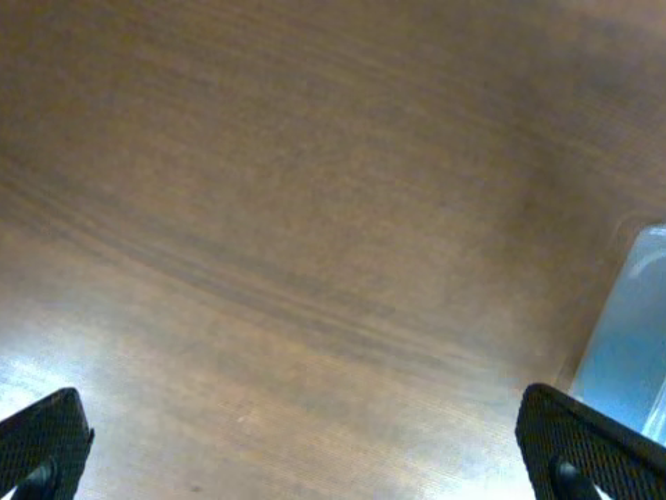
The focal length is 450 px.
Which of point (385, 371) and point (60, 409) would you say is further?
point (385, 371)

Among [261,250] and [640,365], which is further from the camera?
[261,250]

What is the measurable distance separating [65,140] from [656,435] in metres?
0.389

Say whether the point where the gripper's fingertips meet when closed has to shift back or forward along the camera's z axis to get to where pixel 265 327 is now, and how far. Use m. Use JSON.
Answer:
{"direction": "forward", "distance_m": 0.225}

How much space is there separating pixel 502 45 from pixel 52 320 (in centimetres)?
37.4

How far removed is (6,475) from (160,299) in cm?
26.3

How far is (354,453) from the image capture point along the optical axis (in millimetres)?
324

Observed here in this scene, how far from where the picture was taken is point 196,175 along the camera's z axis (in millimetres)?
314

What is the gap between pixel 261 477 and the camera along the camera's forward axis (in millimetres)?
326

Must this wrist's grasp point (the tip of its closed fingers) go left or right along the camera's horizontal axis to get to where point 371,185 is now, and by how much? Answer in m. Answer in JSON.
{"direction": "right", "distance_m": 0.032}

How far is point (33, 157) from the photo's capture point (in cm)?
31.5

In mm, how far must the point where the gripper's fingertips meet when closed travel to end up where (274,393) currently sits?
241

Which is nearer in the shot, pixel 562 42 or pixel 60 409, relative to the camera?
pixel 60 409

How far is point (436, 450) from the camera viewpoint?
32.3 cm

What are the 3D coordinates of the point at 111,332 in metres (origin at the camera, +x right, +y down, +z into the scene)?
(-0.163, 0.061, 0.321)

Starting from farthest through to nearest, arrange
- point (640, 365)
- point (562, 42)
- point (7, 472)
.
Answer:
point (562, 42) > point (640, 365) > point (7, 472)

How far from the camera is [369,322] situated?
0.319 metres

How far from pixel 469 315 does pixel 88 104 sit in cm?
30.9

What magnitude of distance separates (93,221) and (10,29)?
15.1cm

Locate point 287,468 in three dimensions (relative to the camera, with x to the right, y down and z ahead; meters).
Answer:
(-0.033, 0.159, 0.325)

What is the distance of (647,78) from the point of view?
0.307 meters

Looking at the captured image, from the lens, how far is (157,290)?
0.319 meters

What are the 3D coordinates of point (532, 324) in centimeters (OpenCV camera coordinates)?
(13.7, 5.1, 31.7)

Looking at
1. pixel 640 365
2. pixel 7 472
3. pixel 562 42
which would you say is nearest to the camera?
pixel 7 472

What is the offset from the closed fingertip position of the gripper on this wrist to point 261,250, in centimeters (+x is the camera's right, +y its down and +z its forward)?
(-4.4, -3.3, 22.2)

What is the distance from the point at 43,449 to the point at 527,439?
9.4 cm

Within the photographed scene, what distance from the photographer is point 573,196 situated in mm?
312
